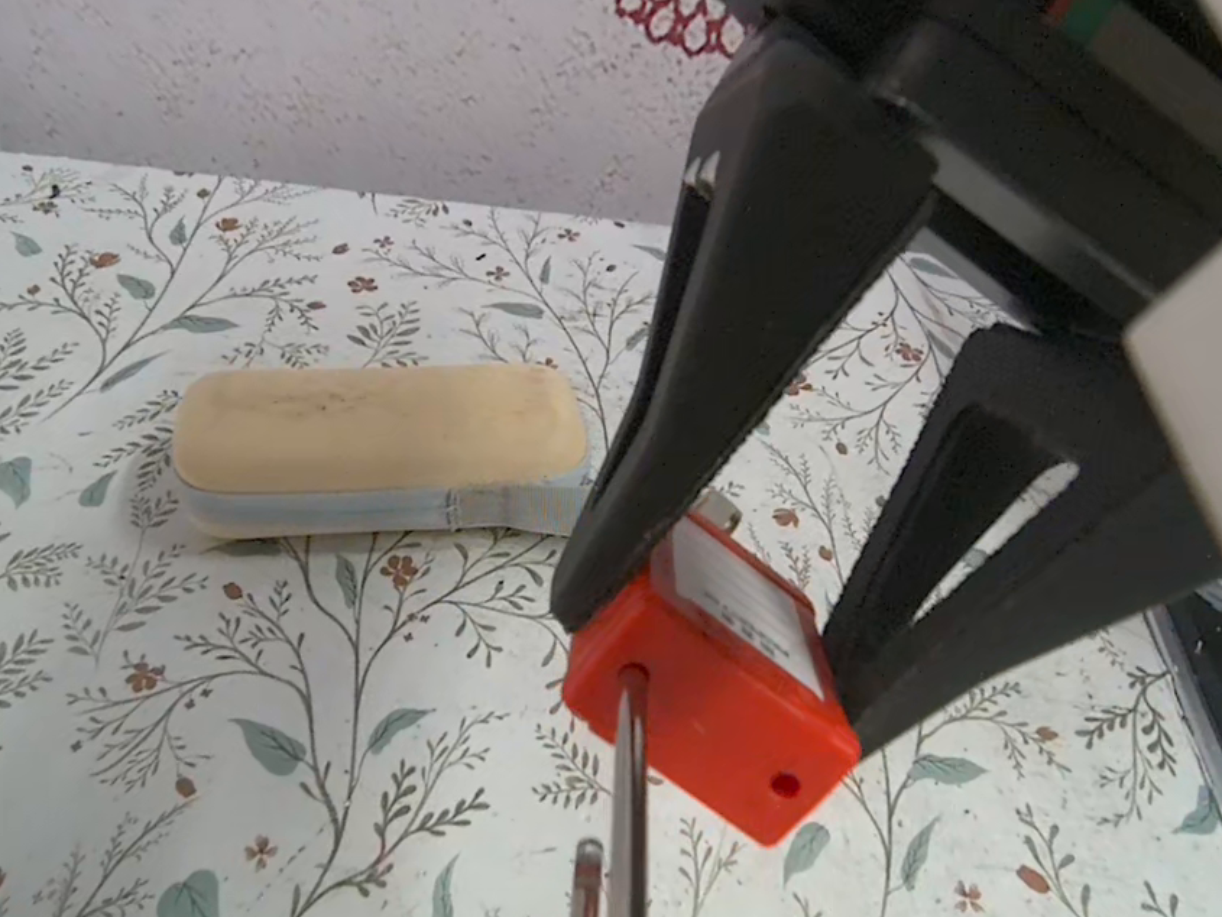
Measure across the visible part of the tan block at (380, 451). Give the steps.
Physical size ≈ 7.0 cm
Opposite edges: (379, 366), (381, 532)
Apparent size = √((381 - 379)² + (532 - 366)²) = 166 px
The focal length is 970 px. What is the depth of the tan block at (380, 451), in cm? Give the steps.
Distance = focal length · physical size / apparent size = 970 · 7.0 / 166 = 40.9 cm
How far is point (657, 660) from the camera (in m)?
0.129
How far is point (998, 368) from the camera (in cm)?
13.8
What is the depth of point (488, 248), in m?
0.588
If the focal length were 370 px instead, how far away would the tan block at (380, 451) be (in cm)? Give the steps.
Distance = focal length · physical size / apparent size = 370 · 7.0 / 166 = 15.6 cm
